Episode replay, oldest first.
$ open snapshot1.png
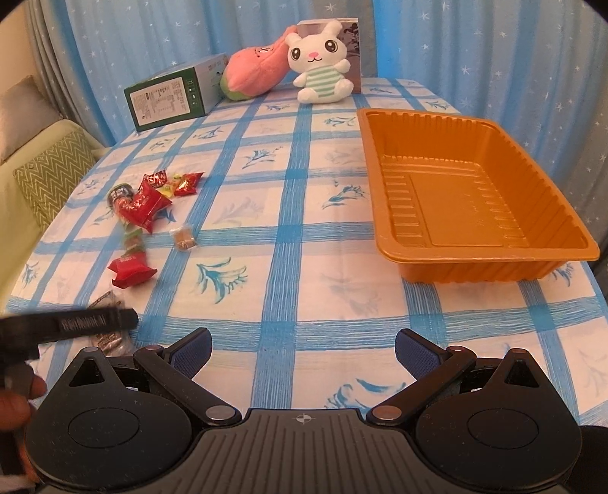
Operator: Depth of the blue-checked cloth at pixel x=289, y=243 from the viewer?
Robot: approx. 282 mm
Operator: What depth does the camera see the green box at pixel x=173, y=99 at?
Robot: approx. 534 mm
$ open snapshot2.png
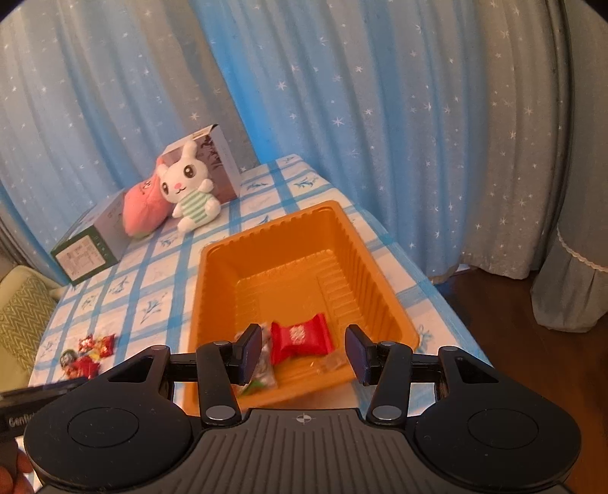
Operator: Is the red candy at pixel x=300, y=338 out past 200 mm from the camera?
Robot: yep
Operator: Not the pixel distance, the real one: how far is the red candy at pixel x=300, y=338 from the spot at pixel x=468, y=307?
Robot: approx. 1096 mm
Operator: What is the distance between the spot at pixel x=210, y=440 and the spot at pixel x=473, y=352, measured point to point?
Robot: approx. 282 mm
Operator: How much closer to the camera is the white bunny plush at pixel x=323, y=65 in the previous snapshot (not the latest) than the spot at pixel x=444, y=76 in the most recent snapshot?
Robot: 193 mm
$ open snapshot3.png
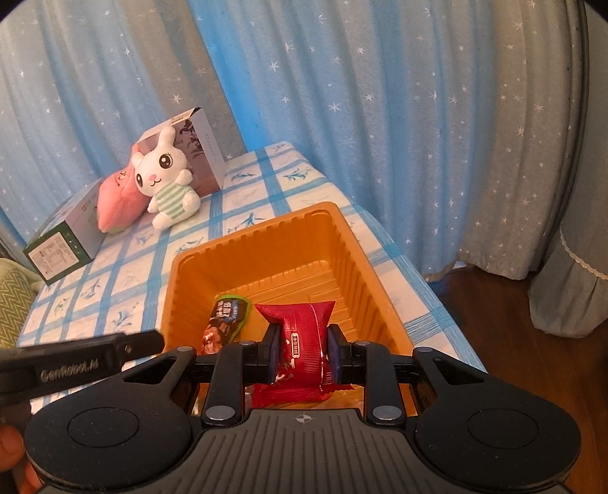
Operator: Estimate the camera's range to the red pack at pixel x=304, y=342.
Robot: approx. 130 mm
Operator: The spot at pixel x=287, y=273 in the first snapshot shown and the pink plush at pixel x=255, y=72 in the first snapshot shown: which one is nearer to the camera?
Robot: the spot at pixel x=287, y=273 in the first snapshot shown
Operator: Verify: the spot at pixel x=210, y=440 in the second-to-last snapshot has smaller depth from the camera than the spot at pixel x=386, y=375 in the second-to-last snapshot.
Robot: yep
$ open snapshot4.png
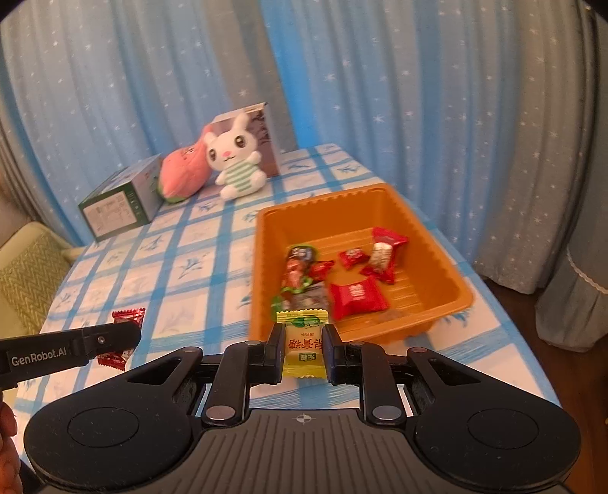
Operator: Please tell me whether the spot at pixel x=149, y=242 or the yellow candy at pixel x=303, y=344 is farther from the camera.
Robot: the spot at pixel x=149, y=242
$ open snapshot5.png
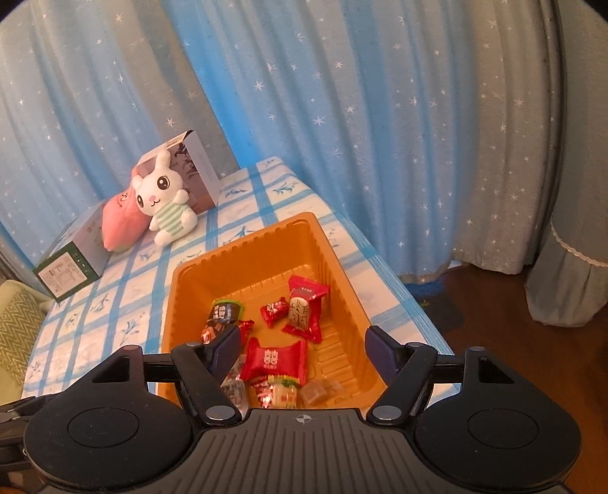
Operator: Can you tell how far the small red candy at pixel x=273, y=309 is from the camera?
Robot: approx. 339 mm
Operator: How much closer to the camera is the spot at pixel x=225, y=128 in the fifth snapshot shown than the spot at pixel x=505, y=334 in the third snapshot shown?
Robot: 167 mm
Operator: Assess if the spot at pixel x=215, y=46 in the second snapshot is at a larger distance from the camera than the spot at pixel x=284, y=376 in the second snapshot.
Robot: yep
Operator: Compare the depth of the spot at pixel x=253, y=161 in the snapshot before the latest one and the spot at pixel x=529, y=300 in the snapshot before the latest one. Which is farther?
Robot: the spot at pixel x=529, y=300 in the snapshot before the latest one
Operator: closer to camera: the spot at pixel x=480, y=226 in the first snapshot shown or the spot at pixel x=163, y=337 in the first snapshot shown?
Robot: the spot at pixel x=163, y=337 in the first snapshot shown
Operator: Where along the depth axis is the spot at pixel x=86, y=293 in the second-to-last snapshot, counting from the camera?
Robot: approx. 487 mm
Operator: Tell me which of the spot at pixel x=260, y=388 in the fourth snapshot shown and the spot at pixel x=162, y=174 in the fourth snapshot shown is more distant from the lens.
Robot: the spot at pixel x=162, y=174 in the fourth snapshot shown
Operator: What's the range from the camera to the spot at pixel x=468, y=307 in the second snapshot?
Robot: approx. 1101 mm
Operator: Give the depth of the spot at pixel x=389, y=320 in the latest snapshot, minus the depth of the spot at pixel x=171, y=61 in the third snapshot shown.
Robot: -230 mm
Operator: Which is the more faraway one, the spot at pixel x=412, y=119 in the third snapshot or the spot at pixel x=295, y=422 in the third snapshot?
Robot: the spot at pixel x=412, y=119 in the third snapshot
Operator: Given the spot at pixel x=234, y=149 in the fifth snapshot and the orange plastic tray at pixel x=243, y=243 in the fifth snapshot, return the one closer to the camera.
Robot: the orange plastic tray at pixel x=243, y=243 in the fifth snapshot
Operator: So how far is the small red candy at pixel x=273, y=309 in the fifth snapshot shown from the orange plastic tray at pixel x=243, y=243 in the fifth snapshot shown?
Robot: approx. 106 mm
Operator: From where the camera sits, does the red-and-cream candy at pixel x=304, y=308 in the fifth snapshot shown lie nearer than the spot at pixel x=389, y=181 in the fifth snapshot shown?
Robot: yep
